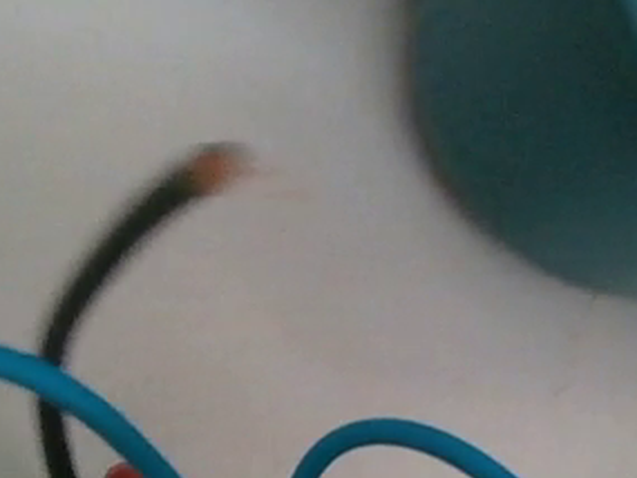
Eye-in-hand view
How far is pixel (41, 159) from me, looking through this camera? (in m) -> 0.133 m.
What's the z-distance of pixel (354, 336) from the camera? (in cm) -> 14.5 cm.
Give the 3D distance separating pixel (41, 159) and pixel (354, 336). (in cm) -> 5.3 cm.
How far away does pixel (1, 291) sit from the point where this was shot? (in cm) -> 12.6 cm.
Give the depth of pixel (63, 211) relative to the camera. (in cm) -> 13.2 cm.
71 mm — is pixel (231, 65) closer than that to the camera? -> No.
